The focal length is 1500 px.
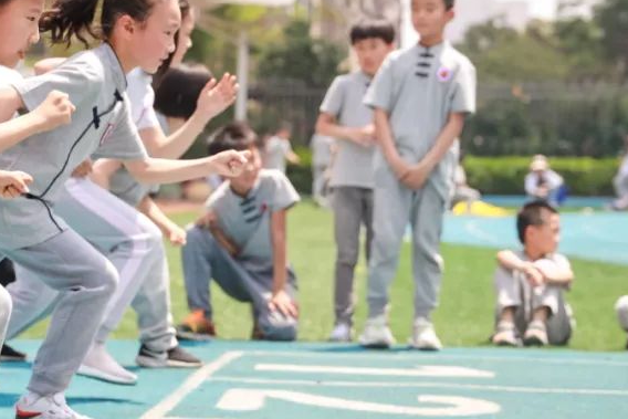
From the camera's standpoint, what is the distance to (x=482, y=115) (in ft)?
138

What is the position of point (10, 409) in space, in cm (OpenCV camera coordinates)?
(-132, 87, 648)

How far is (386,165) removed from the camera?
370 inches

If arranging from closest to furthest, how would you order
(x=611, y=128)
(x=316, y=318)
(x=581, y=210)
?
(x=316, y=318) → (x=581, y=210) → (x=611, y=128)

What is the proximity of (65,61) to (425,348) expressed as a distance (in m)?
3.92

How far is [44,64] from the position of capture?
7060 mm

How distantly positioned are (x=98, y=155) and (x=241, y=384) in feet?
5.53

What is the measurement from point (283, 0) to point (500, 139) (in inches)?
516

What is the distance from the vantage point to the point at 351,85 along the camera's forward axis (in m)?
10.2

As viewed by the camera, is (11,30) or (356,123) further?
(356,123)

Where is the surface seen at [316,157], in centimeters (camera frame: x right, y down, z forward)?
(6, -106, 3062)

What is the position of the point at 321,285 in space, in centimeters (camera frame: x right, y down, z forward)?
(7, 73, 1433)

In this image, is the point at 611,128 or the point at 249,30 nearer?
the point at 249,30

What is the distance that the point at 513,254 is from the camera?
10068mm

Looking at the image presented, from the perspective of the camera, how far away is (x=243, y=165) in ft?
19.7

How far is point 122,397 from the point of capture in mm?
6918

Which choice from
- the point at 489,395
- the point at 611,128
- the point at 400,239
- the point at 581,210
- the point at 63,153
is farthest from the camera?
the point at 611,128

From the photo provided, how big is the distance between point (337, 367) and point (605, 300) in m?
5.87

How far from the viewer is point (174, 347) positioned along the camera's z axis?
8.17m

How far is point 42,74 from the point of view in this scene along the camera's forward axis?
600 centimetres

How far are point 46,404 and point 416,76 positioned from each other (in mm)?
4439

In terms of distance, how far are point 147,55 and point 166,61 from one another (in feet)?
3.01

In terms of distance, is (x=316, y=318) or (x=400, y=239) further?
(x=316, y=318)
